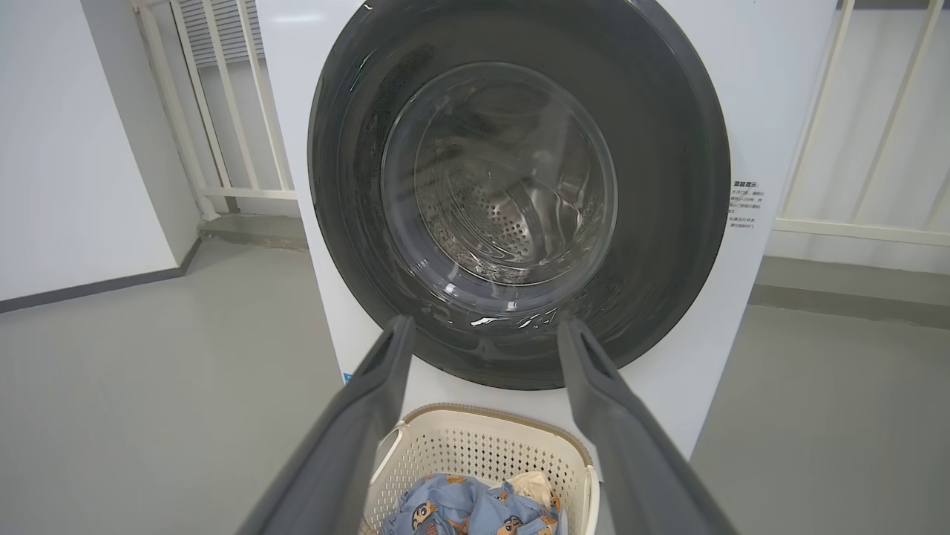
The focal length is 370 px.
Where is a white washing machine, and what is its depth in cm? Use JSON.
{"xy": [542, 143], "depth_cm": 41.0}
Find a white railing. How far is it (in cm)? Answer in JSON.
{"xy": [852, 229], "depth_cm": 97.1}
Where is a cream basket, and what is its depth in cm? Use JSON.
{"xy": [486, 444], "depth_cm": 56.9}
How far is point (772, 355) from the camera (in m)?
0.873
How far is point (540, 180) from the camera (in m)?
0.435
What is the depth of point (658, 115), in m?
0.311
